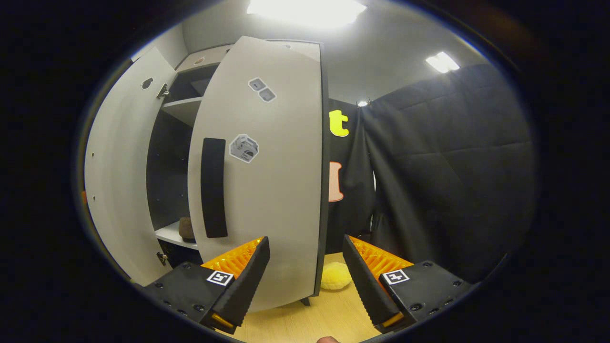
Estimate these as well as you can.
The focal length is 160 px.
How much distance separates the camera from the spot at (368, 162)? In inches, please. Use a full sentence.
The photo places the spot at (368, 162) at a depth of 53.2 in.
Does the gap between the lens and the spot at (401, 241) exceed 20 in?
yes
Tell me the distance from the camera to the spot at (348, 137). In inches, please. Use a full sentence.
The distance between the camera and the spot at (348, 137) comes out to 57.7 in.
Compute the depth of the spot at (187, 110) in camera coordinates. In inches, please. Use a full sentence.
From the viewpoint of this photo, the spot at (187, 110) is 12.4 in away.
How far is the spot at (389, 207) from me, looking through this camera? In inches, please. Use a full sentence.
The distance between the lens and the spot at (389, 207) is 39.9 in.
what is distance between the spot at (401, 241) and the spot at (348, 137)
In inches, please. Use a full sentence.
The spot at (401, 241) and the spot at (348, 137) sit about 46.2 in from each other.
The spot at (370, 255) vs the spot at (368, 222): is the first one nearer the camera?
yes
